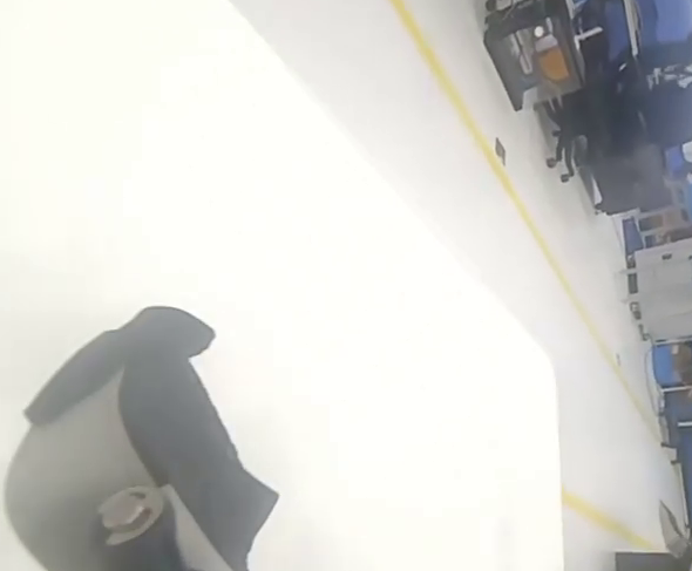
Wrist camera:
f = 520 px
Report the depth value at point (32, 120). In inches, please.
About 10.7 in.
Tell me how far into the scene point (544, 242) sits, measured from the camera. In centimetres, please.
I'd estimate 307.4 cm.
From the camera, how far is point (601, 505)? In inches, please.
I'd estimate 117.7 in.
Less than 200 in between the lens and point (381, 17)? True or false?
true
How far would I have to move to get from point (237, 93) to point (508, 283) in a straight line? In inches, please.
~89.3 in
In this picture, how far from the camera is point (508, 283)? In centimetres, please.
It's 246.9 cm away.
